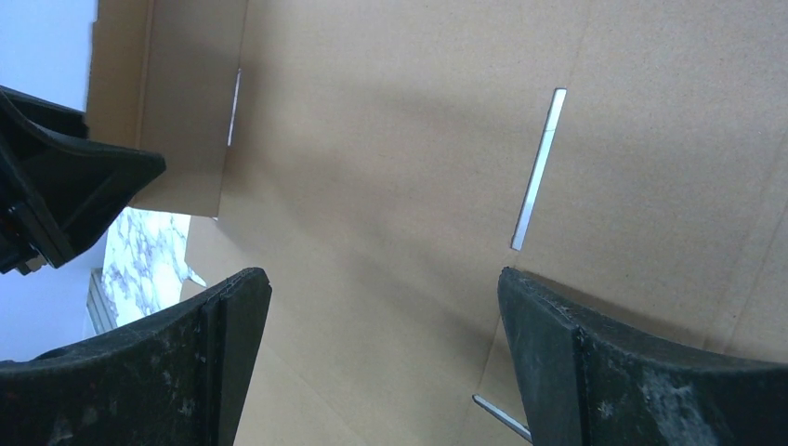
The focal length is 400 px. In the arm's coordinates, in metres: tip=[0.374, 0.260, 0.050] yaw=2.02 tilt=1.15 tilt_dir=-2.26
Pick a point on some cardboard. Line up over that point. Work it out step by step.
Cardboard: pixel (165, 42)
Where the gripper would land: (441, 275)
Error right in the picture ≈ -0.190 m
Error up in the picture ≈ 0.161 m
Picture right, in the arm's axes = (cos(yaw), sin(yaw)) = (cos(2.02), sin(2.02)) = (-0.434, 0.901)
Picture up, in the arm's axes = (-sin(yaw), cos(yaw)) = (-0.901, -0.434)
Move = error right × picture right + error up × picture up = -0.190 × (-0.434, 0.901) + 0.161 × (-0.901, -0.434) = (-0.063, -0.241) m
New position = tip + move = (0.374, 0.260) + (-0.063, -0.241) = (0.311, 0.019) m
Distance to move = √((-0.063)² + (-0.241)²) = 0.249 m
Lined up already (within 0.02 m)? 0.249 ≥ 0.02, so no
